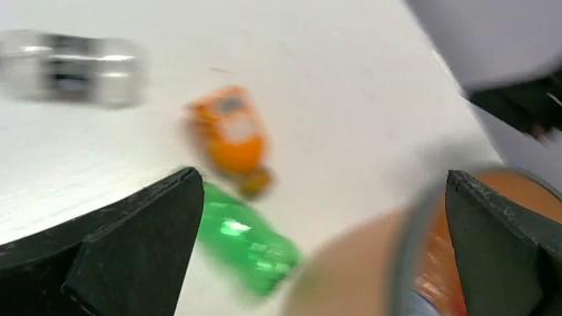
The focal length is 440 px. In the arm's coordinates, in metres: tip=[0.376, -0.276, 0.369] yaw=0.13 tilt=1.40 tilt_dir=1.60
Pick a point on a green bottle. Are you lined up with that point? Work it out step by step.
Green bottle: at (236, 231)
Going straight down, the gripper lands at: (151, 293)
Gap right in the picture ≈ 0.064 m
Gap up in the picture ≈ 0.060 m
Picture right, in the arm's axes = (cos(yaw), sin(yaw)) = (cos(0.13), sin(0.13)) = (0.992, 0.130)
Picture up, in the arm's axes = (-sin(yaw), cos(yaw)) = (-0.130, 0.992)
Move = gap right × picture right + gap up × picture up = 0.064 × (0.992, 0.130) + 0.060 × (-0.130, 0.992) = (0.056, 0.068) m
New position = tip + move = (0.376, -0.276) + (0.056, 0.068) = (0.432, -0.208) m
Distance to move = √(0.056² + 0.068²) = 0.088 m
Lined up (within 0.02 m)? 0.088 ≥ 0.02, so no
